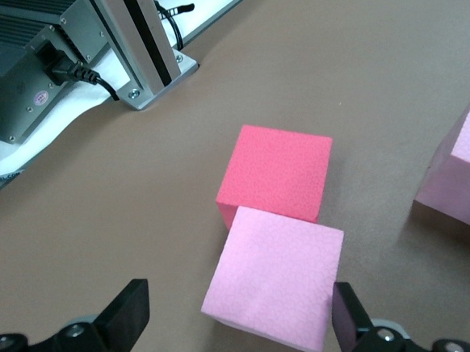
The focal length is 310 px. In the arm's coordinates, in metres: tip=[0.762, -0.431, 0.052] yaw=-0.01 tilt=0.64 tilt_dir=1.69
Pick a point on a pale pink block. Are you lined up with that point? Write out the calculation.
Pale pink block: pixel (274, 289)
Spot straight below the gripper: (241, 298)
Offset right in the picture ≈ 0.019 m
Offset up in the picture ≈ 0.001 m
Picture right, in the arm's axes = (cos(yaw), sin(yaw)) = (cos(-0.01), sin(-0.01)) = (1.000, -0.010)
Picture up, in the arm's axes = (-sin(yaw), cos(yaw)) = (0.010, 1.000)
Move = offset right × picture right + offset up × picture up = 0.019 × (1.000, -0.010) + 0.001 × (0.010, 1.000) = (0.019, 0.001) m
Goal = tip + move = (0.762, -0.431) + (0.019, 0.001) = (0.781, -0.430) m
Length of the move = √(0.019² + 0.001²) = 0.019 m
Lined up (within 0.02 m)? 0.019 < 0.02, so yes
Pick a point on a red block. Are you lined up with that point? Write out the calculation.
Red block: pixel (279, 171)
Spot straight below the gripper: (241, 298)
Offset right in the picture ≈ 0.024 m
Offset up in the picture ≈ 0.071 m
Picture right, in the arm's axes = (cos(yaw), sin(yaw)) = (cos(-0.01), sin(-0.01)) = (1.000, -0.010)
Picture up, in the arm's axes = (-sin(yaw), cos(yaw)) = (0.010, 1.000)
Move = offset right × picture right + offset up × picture up = 0.024 × (1.000, -0.010) + 0.071 × (0.010, 1.000) = (0.025, 0.071) m
Goal = tip + move = (0.762, -0.431) + (0.025, 0.071) = (0.787, -0.360) m
Length of the move = √(0.025² + 0.071²) = 0.075 m
Lined up (within 0.02 m)? 0.075 ≥ 0.02, so no
